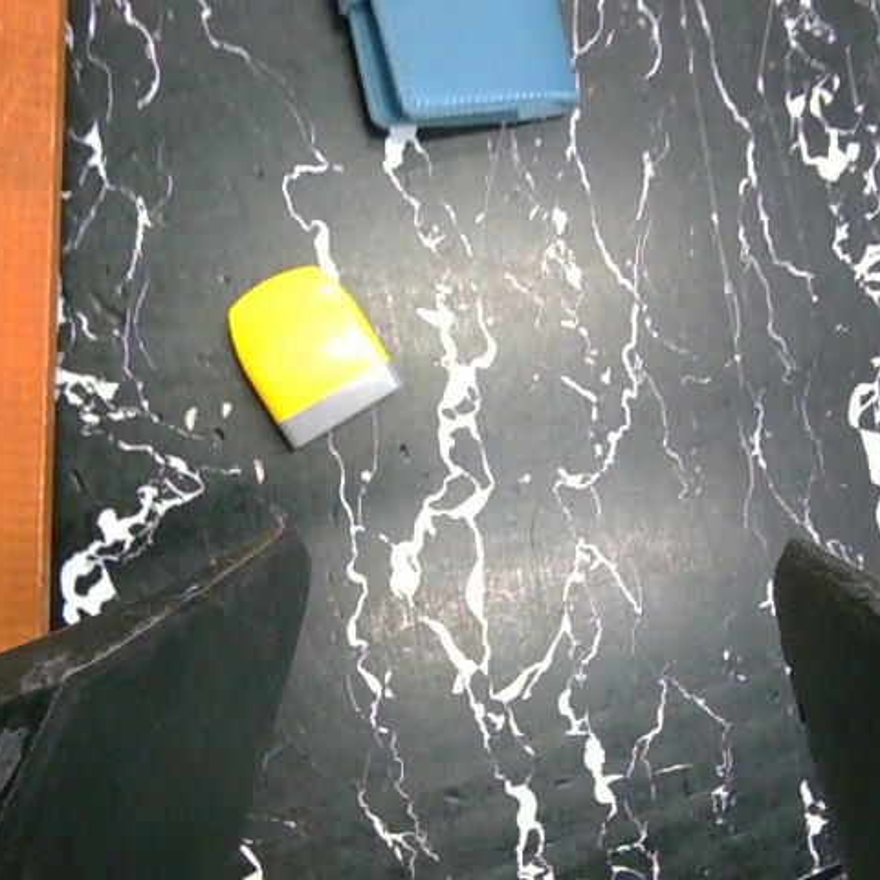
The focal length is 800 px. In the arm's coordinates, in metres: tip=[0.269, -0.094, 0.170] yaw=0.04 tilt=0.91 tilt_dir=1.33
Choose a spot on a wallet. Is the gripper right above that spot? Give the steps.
Wallet: at (461, 59)
Spot straight below the gripper: (400, 490)
Offset right in the image ≈ 0.016 m
Offset up in the image ≈ 0.150 m
Image right, in the arm's axes = (cos(yaw), sin(yaw)) = (cos(0.04), sin(0.04)) = (0.999, 0.040)
Image up, in the arm's axes = (-sin(yaw), cos(yaw)) = (-0.040, 0.999)
Move = offset right × image right + offset up × image up = 0.016 × (0.999, 0.040) + 0.150 × (-0.040, 0.999) = (0.010, 0.150) m
Target = tip + move = (0.269, -0.094) + (0.010, 0.150) = (0.279, 0.056) m
Distance to move = √(0.010² + 0.150²) = 0.150 m
Lined up (within 0.02 m)? 0.150 ≥ 0.02, so no
